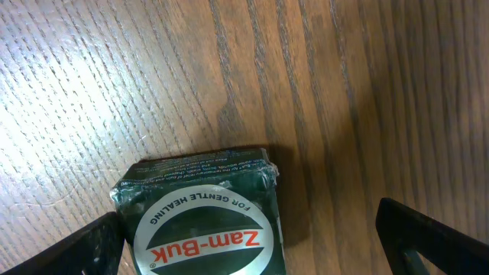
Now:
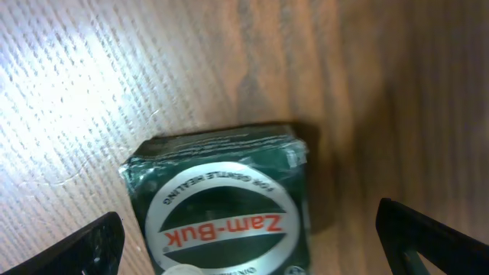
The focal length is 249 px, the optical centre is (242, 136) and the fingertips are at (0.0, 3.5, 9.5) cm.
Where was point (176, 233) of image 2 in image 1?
[162, 250]
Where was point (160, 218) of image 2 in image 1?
[147, 236]
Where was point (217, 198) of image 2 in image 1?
[199, 217]
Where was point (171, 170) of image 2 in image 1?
[157, 193]
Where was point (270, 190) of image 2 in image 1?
[248, 209]
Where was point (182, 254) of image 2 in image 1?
[168, 269]
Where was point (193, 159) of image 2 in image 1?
[178, 182]
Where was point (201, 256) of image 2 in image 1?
[185, 270]
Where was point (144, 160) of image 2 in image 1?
[132, 184]
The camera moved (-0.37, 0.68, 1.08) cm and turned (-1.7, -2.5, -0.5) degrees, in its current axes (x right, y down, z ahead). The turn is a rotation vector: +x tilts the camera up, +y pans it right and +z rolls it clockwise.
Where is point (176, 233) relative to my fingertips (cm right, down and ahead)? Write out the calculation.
In image 1: (162, 250)
Lens distortion: small
Without the rotation = (162, 250) rotated by (1.7, 2.5, 0.5) degrees = (174, 239)
Parallax in y = 239 − 233 = 6 px, too small to triangulate
Depth ≈ 9.3 cm
Right of the camera = (x − centre x) × depth / focal length = (176 − 242) × 9.3 / 249 = -2.5 cm
Down from the camera = (y − centre y) × depth / focal length = (233 − 136) × 9.3 / 249 = 3.6 cm
Offset = (right, down, depth) − fingertips = (-2.5, 3.6, 9.3) − (0.0, 3.5, 9.5) = (-2.5, 0.1, -0.2) cm
Would closing now pinch that exact spot? maybe
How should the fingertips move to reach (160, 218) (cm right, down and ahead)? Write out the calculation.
In image 1: (147, 236)
Lens distortion: small
Without the rotation = (147, 236) rotated by (1.7, 2.5, 0.5) degrees = (159, 225)
Parallax in y = 225 − 218 = 7 px, too small to triangulate
Depth ≈ 9.1 cm
Right of the camera = (x − centre x) × depth / focal length = (160 − 242) × 9.1 / 249 = -3.0 cm
Down from the camera = (y − centre y) × depth / focal length = (218 − 136) × 9.1 / 249 = 3.0 cm
Offset = (right, down, depth) − fingertips = (-3.0, 3.0, 9.1) − (0.0, 3.5, 9.5) = (-3.0, -0.5, -0.4) cm
Would closing now pinch that exact spot? maybe
